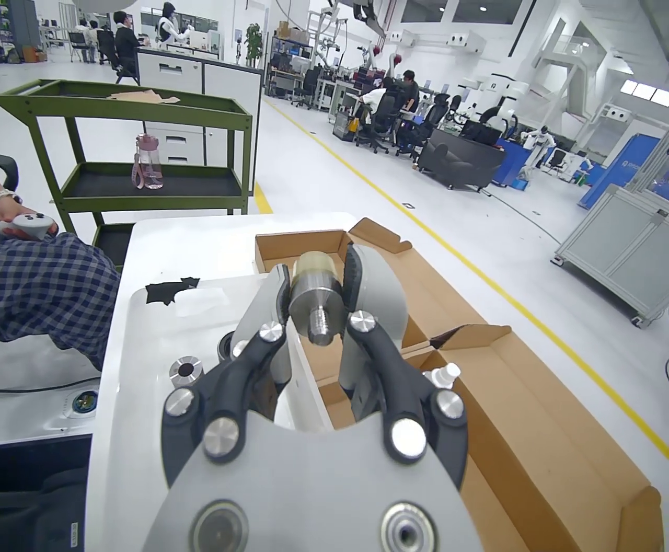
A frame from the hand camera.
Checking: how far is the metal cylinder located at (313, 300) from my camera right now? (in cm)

10.5 centimeters.

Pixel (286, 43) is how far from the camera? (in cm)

514.3 centimeters.

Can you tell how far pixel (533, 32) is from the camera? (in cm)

402.7 centimeters.

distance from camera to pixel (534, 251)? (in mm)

2651 millimeters.

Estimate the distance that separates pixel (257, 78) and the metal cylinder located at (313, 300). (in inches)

79.3 inches.

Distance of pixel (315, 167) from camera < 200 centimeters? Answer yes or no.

No.

